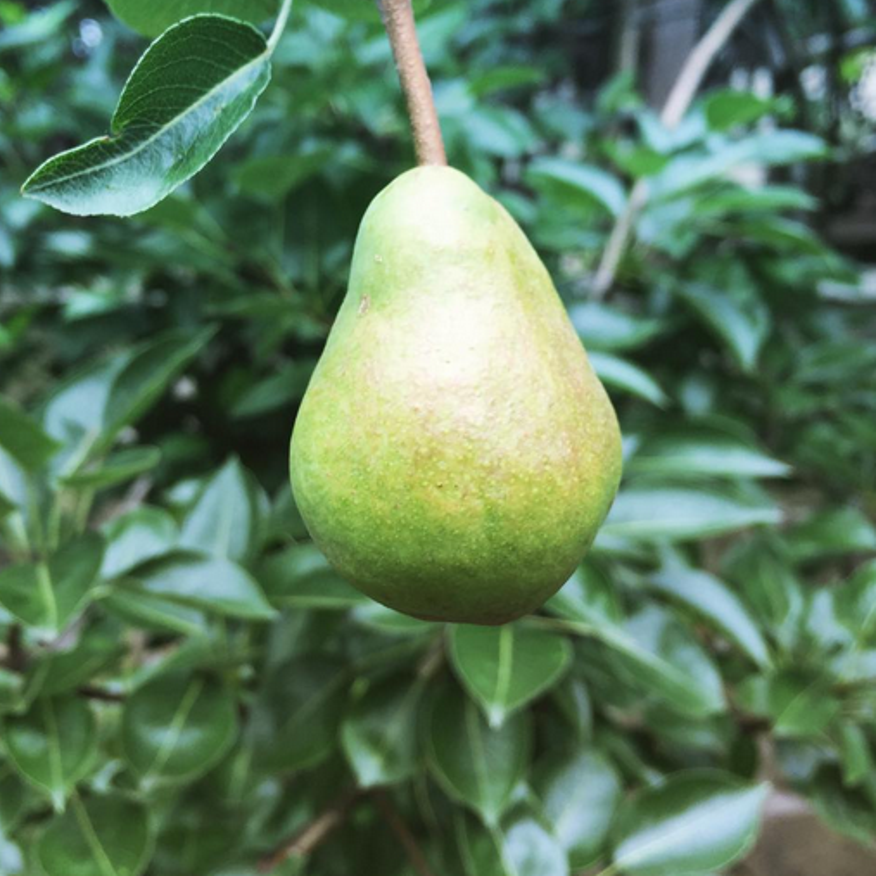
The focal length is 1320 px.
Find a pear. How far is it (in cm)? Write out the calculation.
Location: (453, 415)
Edge pixels: (436, 170), (467, 619)
Size in pixels = √((467 − 436)² + (619 − 170)²) = 450 px
Physical size ≈ 8.6 cm
Distance from the camera = focal length × physical size / size in pixels = 1320 × 8.6 / 450 = 25.2 cm
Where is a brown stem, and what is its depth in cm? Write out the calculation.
Location: (311, 833)
Edge pixels: (260, 871), (363, 792)
Size in pixels = √((363 − 260)² + (871 − 792)²) = 130 px
Physical size ≈ 4.5 cm
Distance from the camera = focal length × physical size / size in pixels = 1320 × 4.5 / 130 = 45.7 cm
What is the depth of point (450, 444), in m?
0.246
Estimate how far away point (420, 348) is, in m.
0.256
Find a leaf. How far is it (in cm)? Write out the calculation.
Location: (163, 120)
Edge pixels: (64, 211), (258, 31)
Size in pixels = √((258 − 64)² + (211 − 31)²) = 265 px
Physical size ≈ 5.2 cm
Distance from the camera = focal length × physical size / size in pixels = 1320 × 5.2 / 265 = 25.9 cm
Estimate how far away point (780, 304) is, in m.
0.664
